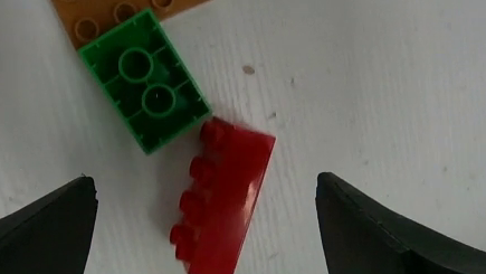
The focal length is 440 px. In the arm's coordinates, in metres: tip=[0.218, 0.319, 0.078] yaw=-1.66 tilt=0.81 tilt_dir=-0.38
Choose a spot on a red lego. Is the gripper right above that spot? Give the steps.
Red lego: pixel (217, 206)
Where the gripper would land: (176, 158)
Gap right in the image ≈ 0.010 m
Gap up in the image ≈ -0.015 m
Image right, in the arm's axes = (cos(yaw), sin(yaw)) = (cos(-1.66), sin(-1.66)) = (-0.089, -0.996)
Image up, in the arm's axes = (-sin(yaw), cos(yaw)) = (0.996, -0.089)
Move = gap right · image right + gap up · image up = 0.010 · (-0.089, -0.996) + (-0.015) · (0.996, -0.089) = (-0.016, -0.009) m
Goal = tip + move = (0.218, 0.319) + (-0.016, -0.009) = (0.202, 0.310) m
Distance to move = √((-0.016)² + (-0.009)²) = 0.018 m
Lined up (within 0.02 m)? 0.018 < 0.02, so yes
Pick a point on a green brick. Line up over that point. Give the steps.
Green brick: pixel (133, 60)
Where the gripper would land: (176, 158)
Gap right in the image ≈ -0.020 m
Gap up in the image ≈ 0.042 m
Image right, in the arm's axes = (cos(yaw), sin(yaw)) = (cos(-1.66), sin(-1.66)) = (-0.089, -0.996)
Image up, in the arm's axes = (-sin(yaw), cos(yaw)) = (0.996, -0.089)
Move = gap right · image right + gap up · image up = -0.020 · (-0.089, -0.996) + 0.042 · (0.996, -0.089) = (0.044, 0.016) m
Goal = tip + move = (0.218, 0.319) + (0.044, 0.016) = (0.262, 0.335) m
Distance to move = √(0.044² + 0.016²) = 0.047 m
Lined up to begin with (within 0.02 m)? 0.047 ≥ 0.02, so no
